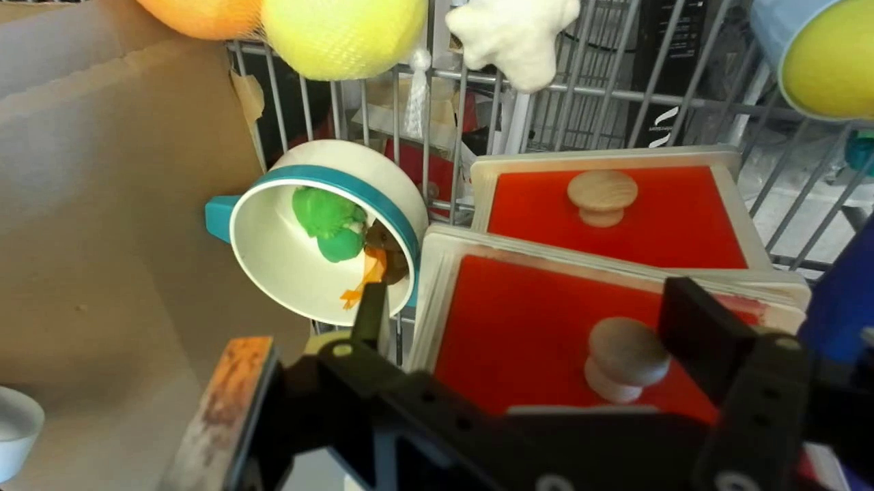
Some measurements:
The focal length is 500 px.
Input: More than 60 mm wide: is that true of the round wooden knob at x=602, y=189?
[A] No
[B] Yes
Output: [A] No
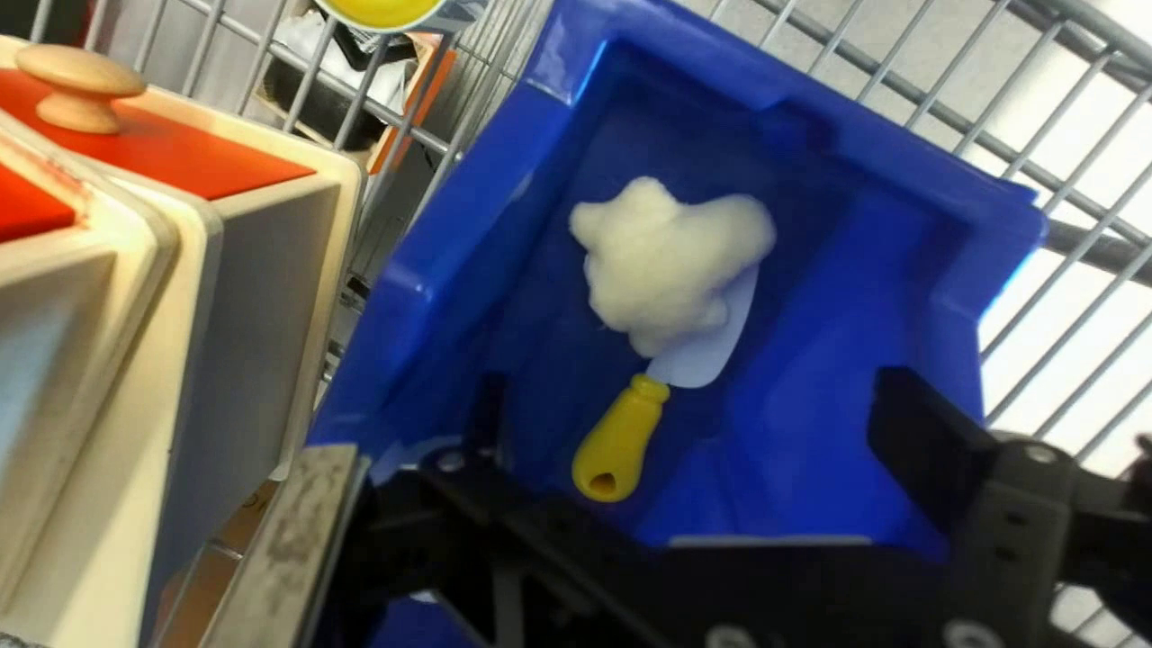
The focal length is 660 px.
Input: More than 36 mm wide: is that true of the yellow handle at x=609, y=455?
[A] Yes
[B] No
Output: [B] No
